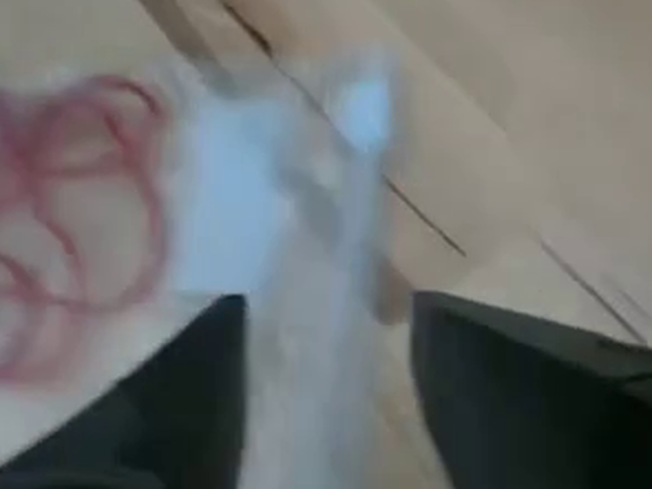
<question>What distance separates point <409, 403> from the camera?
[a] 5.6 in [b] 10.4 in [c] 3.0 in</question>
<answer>[a]</answer>
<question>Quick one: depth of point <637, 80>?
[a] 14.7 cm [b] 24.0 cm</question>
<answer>[a]</answer>
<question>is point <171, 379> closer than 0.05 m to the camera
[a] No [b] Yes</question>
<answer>[a]</answer>
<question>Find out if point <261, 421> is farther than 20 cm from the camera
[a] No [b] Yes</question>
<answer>[a]</answer>
